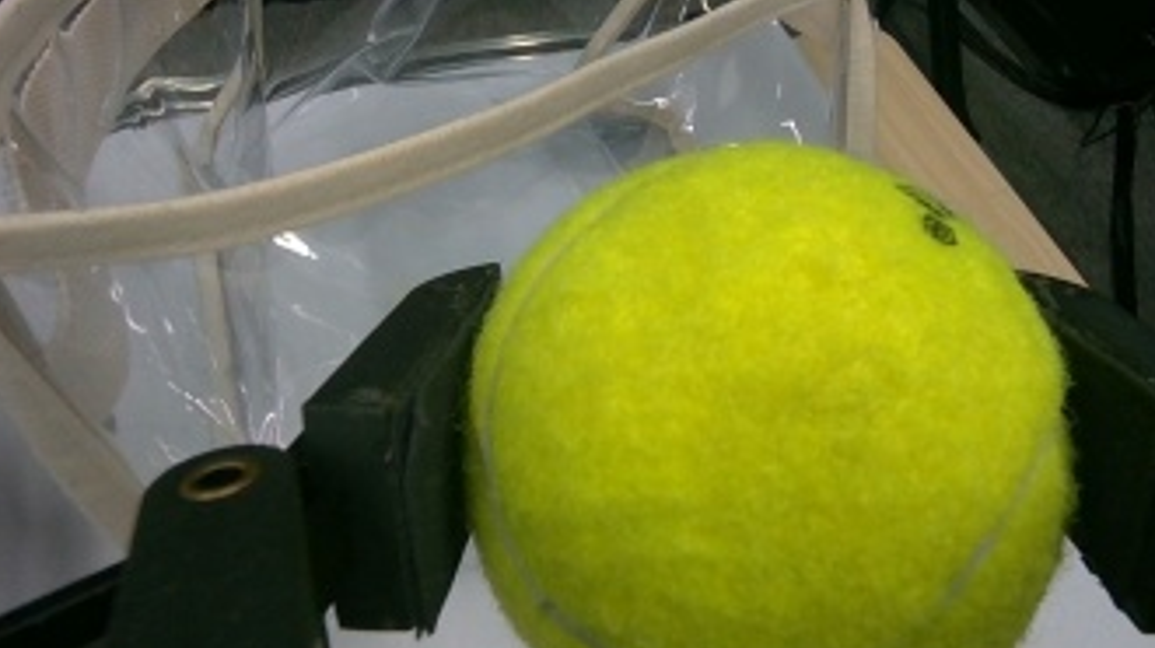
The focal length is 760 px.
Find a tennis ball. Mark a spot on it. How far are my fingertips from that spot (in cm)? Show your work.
Where the fingertips would meet: at (744, 316), depth: about 11.2 cm
Tennis ball: at (771, 474), depth: about 6.5 cm
Ahead = object depth - fingertip depth = 6.5 - 11.2 = -4.7 cm
Right of the fingertips: about -0.1 cm
Down from the fingertips: about 1.1 cm
Total distance = sqrt(ahead^2 + right^2 + down^2) = sqrt((-4.7)^2 + (-0.1)^2 + 1.1^2) = 4.8 cm
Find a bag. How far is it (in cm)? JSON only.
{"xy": [295, 92], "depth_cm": 39.2}
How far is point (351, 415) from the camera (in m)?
0.07
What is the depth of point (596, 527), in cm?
6.6
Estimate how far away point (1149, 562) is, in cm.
7.2
